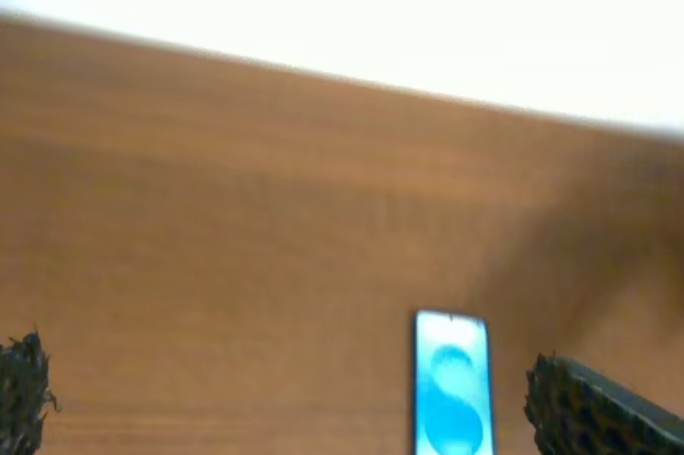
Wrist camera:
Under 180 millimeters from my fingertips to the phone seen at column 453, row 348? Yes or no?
no
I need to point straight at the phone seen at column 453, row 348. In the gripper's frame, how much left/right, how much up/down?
145 millimeters to the right / 274 millimeters down
